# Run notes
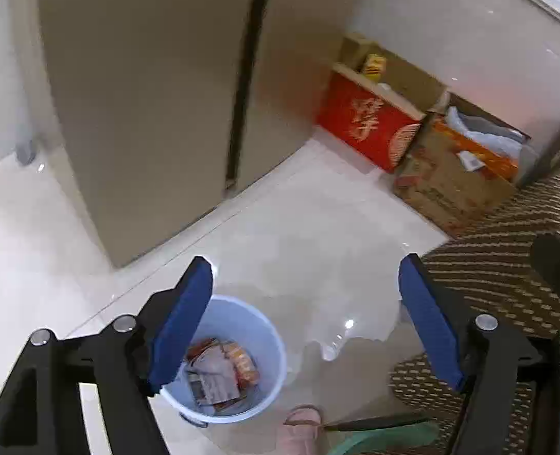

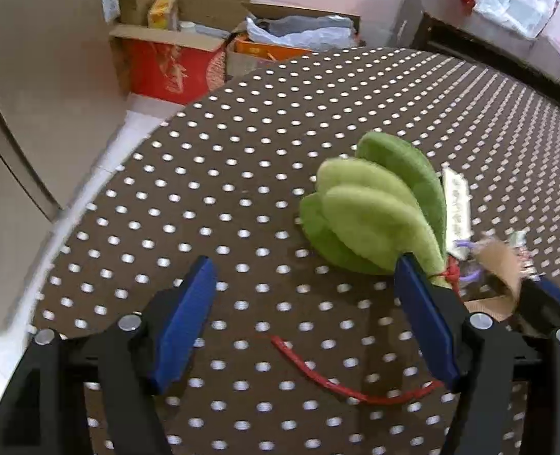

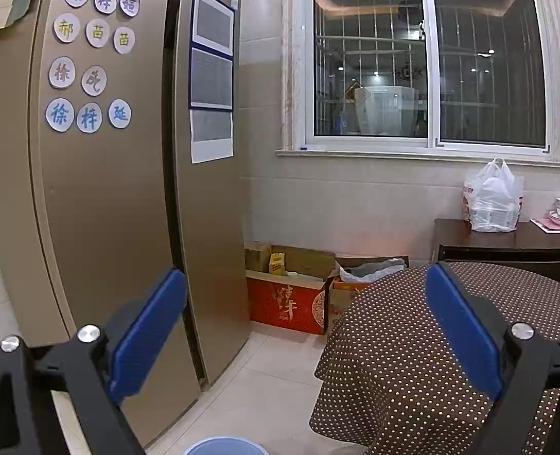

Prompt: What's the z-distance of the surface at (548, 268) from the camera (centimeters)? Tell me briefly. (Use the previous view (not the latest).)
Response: Maybe 14.5 cm.

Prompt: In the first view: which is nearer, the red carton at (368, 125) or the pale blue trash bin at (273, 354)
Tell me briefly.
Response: Should be the pale blue trash bin.

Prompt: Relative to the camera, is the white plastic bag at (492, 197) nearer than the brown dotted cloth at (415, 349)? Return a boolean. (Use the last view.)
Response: false

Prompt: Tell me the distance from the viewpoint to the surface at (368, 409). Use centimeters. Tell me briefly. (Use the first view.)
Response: Somewhere near 73.6 cm.

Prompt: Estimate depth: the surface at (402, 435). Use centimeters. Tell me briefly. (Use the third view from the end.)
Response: The camera is 57.4 cm from the surface at (402, 435).

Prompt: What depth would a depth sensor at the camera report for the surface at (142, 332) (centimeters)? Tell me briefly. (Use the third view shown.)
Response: Its depth is about 8.4 cm.

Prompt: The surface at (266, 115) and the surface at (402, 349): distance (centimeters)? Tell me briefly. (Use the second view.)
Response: approx 14.4 cm

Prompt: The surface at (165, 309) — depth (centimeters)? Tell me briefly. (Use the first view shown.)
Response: The depth is 8.8 cm.

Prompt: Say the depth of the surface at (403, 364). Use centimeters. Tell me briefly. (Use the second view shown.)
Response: I'd say 11.9 cm.

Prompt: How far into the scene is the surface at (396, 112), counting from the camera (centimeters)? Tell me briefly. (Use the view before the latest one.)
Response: Somewhere near 19.2 cm.

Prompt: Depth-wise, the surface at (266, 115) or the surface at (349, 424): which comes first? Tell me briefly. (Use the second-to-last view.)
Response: The surface at (349, 424) is in front.

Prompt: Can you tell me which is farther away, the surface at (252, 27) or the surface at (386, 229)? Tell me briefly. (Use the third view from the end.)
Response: Farther: the surface at (386, 229)

